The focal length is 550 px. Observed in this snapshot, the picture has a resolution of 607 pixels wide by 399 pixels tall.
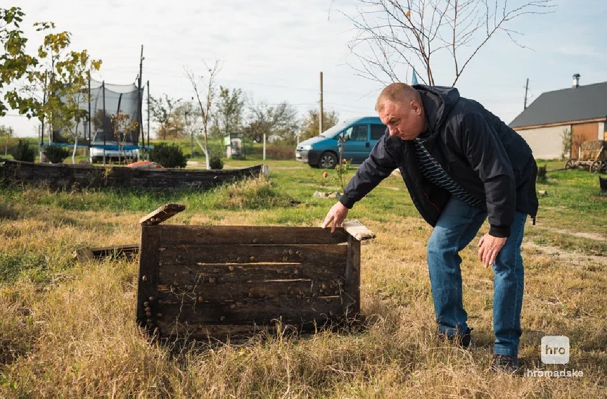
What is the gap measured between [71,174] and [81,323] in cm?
733

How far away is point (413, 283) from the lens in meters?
4.82

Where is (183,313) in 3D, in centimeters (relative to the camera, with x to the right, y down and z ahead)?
(-73, 69, 333)

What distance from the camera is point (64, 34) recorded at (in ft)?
46.7

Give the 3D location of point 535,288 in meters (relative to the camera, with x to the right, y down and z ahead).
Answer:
(2.06, 0.79, 4.88)

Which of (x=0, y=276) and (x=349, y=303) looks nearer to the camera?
(x=349, y=303)

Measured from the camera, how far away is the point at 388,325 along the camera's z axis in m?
3.52

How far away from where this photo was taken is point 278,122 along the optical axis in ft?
159

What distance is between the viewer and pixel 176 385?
267cm

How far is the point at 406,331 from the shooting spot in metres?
3.34

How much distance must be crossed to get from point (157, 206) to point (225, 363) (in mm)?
6777

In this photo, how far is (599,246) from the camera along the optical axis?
7.32 metres

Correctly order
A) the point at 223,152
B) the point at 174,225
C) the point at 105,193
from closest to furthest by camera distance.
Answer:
the point at 174,225 → the point at 105,193 → the point at 223,152

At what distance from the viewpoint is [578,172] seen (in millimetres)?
24078

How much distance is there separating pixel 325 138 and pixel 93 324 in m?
18.1

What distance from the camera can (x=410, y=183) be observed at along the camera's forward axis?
3.29m

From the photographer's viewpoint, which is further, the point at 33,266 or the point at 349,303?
the point at 33,266

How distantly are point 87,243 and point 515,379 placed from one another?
4362 mm

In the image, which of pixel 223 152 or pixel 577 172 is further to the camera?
pixel 223 152

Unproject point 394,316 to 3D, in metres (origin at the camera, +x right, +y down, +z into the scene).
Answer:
(0.62, 0.80, 3.77)

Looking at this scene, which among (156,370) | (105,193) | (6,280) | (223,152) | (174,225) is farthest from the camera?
(223,152)

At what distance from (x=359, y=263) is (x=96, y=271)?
2.13 meters

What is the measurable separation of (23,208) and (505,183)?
7.03 meters
